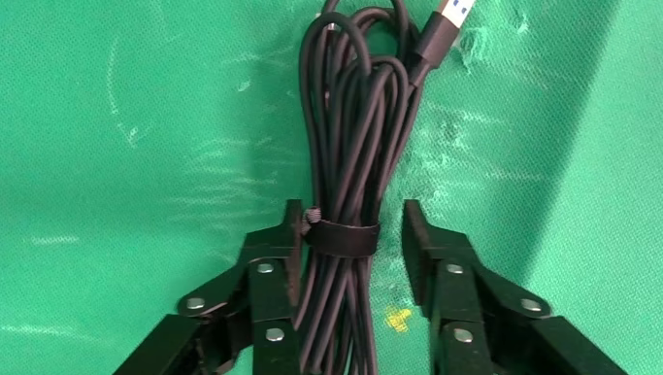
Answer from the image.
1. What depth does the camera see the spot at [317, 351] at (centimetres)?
Estimated at 16.1 cm.
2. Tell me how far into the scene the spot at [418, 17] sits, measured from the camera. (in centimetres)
The depth is 16.2 cm.
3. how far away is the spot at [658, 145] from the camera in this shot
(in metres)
0.170 m, roughly.
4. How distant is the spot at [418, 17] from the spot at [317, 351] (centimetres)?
Around 13.3 cm, point to point.
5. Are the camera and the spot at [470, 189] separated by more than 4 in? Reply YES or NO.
YES
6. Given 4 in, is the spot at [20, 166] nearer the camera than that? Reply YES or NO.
NO
